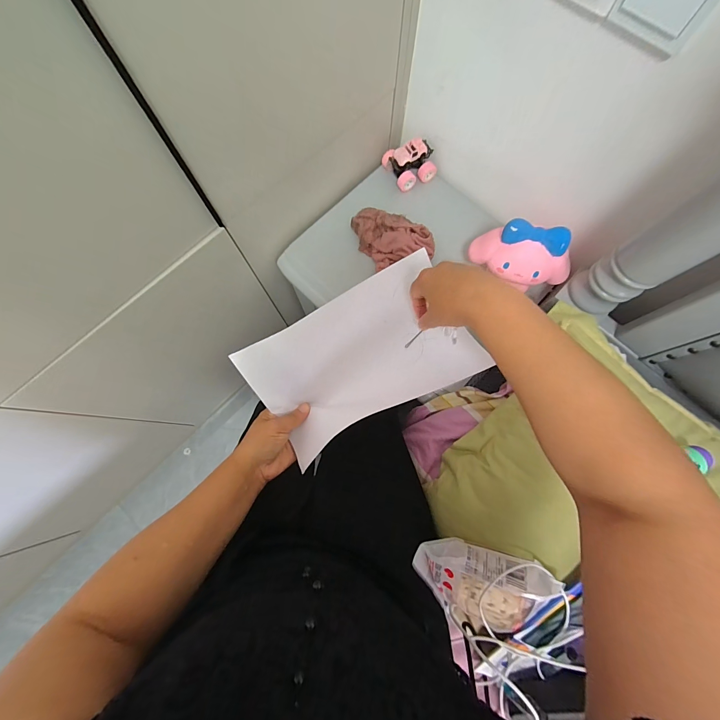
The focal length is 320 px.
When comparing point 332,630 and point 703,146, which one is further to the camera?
point 703,146

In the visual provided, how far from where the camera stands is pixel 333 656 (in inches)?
8.10

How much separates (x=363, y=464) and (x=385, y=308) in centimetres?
26.1

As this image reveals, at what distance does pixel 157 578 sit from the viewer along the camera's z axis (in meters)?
0.321

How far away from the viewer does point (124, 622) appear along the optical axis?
29.9 cm

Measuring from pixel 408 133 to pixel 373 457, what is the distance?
668 millimetres

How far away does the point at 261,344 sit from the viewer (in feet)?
1.260

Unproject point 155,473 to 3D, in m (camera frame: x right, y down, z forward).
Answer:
(-0.662, 0.366, 1.039)

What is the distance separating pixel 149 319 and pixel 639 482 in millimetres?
780

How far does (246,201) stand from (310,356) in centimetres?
30.4

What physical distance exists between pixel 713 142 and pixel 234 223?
2.058 ft

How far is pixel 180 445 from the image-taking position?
1.057 m

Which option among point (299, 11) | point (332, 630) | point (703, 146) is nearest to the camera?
point (332, 630)

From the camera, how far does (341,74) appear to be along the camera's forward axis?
49.3cm

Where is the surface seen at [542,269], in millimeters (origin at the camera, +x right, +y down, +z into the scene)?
(308, -153, 544)

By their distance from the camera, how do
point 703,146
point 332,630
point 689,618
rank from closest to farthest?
point 689,618 → point 332,630 → point 703,146

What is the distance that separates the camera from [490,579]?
390 millimetres

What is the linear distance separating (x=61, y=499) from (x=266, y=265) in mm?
752

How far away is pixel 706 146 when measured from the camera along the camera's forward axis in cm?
35.1

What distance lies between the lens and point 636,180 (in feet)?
1.430

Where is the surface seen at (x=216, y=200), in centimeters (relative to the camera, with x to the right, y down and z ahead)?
(-22.0, -24.4, 49.2)

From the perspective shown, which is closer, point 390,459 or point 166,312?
point 390,459

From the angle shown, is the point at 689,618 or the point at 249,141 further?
the point at 249,141
